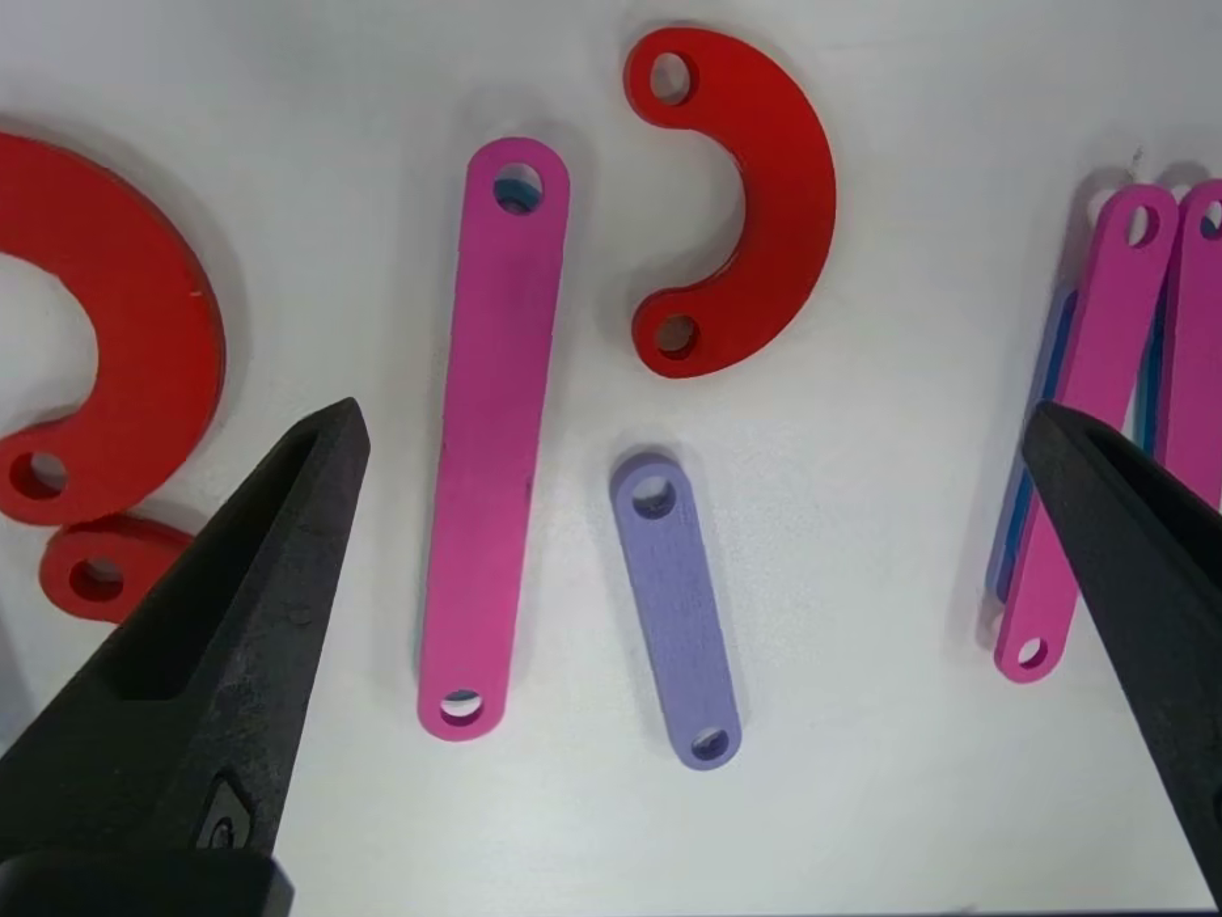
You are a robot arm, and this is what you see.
If a tool sweeps the red C-shaped curve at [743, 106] leftward in the camera image, does the red C-shaped curve get closer to the pink strip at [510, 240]?
Answer:
yes
If some code reports x(the red C-shaped curve) > x(the pink strip) for this photo, which way across the image, right or left, does its x-axis run?
Answer:
right
